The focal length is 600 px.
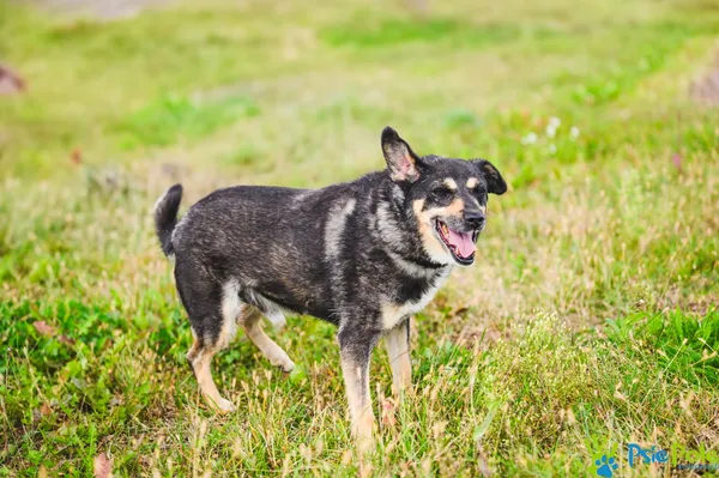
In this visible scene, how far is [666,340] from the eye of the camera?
3.97 m

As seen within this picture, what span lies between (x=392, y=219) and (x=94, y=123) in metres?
13.7

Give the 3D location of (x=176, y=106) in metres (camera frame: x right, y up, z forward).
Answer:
(-4.53, 3.30, 14.97)

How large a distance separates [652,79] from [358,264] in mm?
9944

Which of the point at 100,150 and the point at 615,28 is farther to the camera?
the point at 615,28

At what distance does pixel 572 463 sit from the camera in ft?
10.7

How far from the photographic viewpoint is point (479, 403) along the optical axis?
3678mm

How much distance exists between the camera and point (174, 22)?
1080 inches

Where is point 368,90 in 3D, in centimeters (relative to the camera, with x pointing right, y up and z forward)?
(23, 376, 1529)

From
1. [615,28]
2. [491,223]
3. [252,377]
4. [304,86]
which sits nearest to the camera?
[252,377]

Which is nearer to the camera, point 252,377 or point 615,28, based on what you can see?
point 252,377

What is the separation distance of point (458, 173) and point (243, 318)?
7.03ft

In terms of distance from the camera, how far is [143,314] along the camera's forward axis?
5.28 m

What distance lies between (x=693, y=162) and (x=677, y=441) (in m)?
4.59

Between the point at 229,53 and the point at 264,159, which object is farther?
the point at 229,53

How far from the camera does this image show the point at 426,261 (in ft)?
12.8

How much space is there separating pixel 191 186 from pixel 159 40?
62.0ft

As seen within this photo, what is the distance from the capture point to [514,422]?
352cm

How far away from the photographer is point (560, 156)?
8094mm

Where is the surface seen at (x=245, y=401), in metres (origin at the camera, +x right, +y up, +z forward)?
(-0.85, -1.21, 4.50)

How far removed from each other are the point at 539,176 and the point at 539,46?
44.7ft

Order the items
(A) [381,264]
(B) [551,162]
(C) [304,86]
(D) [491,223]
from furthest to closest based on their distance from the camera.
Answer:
(C) [304,86] > (B) [551,162] > (D) [491,223] > (A) [381,264]

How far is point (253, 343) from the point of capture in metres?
5.00
